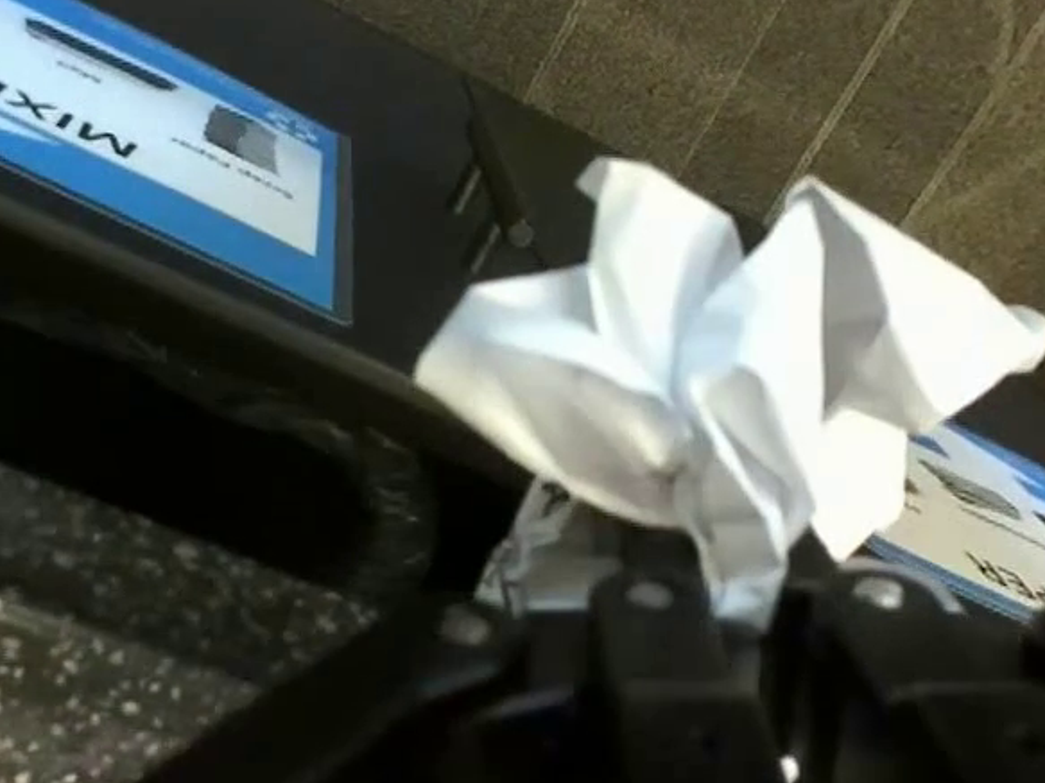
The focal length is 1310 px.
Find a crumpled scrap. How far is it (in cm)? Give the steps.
Pixel: (714, 366)
Edge pixels: (611, 515), (849, 199)
Apparent span = √((849 - 611)² + (515 - 199)²) = 396 px
Physical span ≈ 4.5 cm
Depth = focal length × physical span / apparent span = 1310 × 4.5 / 396 = 14.9 cm
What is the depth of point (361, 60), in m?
0.783
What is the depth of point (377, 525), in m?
0.413
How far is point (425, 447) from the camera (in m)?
0.381
